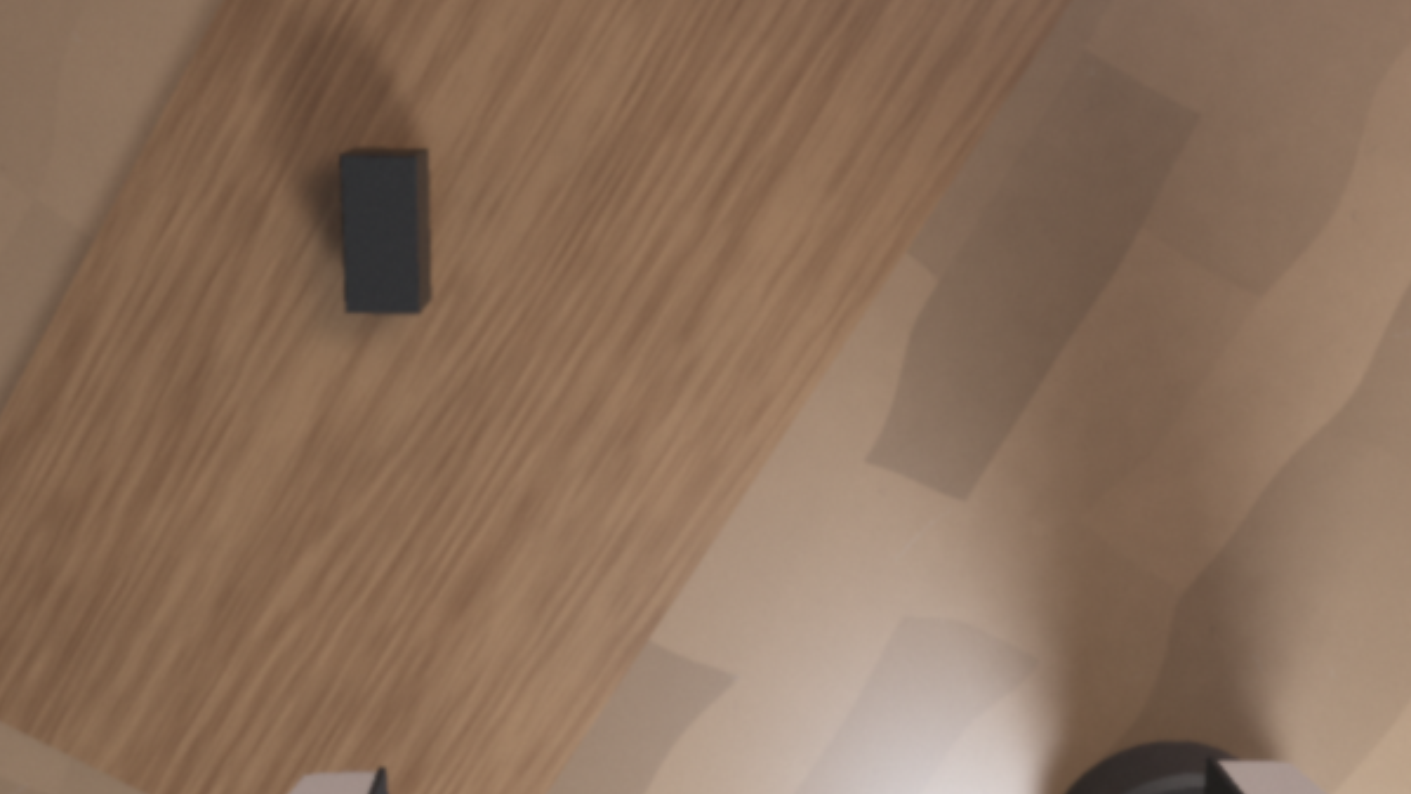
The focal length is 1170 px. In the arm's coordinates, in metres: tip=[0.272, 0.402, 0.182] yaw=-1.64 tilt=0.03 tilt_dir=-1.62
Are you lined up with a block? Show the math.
Block: at (385, 229)
Spot straight below the gripper: (691, 251)
Error right in the image ≈ -0.094 m
Error up in the image ≈ 0.013 m
Image right, in the arm's axes = (cos(yaw), sin(yaw)) = (cos(-1.64), sin(-1.64)) = (-0.069, -0.998)
Image up, in the arm's axes = (-sin(yaw), cos(yaw)) = (0.998, -0.069)
Move = error right * image right + error up * image up = -0.094 * (-0.069, -0.998) + 0.013 * (0.998, -0.069) = (0.019, 0.093) m
New position = tip + move = (0.272, 0.402) + (0.019, 0.093) = (0.291, 0.495) m
Distance to move = sqrt(0.019^2 + 0.093^2) = 0.095 m
Lined up (within 0.02 m)? 0.095 >= 0.02, so no
